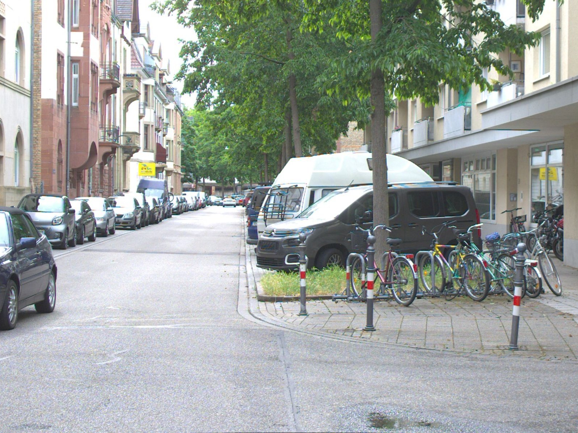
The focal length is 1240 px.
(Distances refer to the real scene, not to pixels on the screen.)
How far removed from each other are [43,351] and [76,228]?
77.8ft

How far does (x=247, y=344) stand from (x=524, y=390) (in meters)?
3.32

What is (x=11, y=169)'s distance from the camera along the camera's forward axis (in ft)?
139

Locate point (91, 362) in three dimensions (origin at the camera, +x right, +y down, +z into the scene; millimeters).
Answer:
(-1729, 1270, 10852)

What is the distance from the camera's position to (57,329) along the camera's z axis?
1385 cm

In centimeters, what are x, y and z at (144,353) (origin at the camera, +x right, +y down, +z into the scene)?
(-131, 124, 1129)

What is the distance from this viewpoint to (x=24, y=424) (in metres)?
7.86

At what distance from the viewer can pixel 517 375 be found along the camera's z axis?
10.5 m

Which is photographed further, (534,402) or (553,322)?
(553,322)

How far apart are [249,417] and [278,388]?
52.4 inches

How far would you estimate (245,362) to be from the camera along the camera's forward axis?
10.8 meters

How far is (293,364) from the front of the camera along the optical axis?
424 inches

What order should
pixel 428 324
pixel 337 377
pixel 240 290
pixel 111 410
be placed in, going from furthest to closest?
pixel 240 290, pixel 428 324, pixel 337 377, pixel 111 410

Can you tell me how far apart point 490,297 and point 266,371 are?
297 inches

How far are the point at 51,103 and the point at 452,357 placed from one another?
1721 inches

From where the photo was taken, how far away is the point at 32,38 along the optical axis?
4603cm

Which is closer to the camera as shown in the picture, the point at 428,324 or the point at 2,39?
the point at 428,324

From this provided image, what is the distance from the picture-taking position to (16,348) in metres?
11.9

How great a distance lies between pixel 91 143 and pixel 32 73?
1143cm

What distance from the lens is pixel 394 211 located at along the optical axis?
20.6 m

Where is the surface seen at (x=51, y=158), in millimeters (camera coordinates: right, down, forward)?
(-10229, -2483, 53394)

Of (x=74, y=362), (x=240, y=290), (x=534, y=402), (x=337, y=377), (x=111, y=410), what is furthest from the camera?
(x=240, y=290)
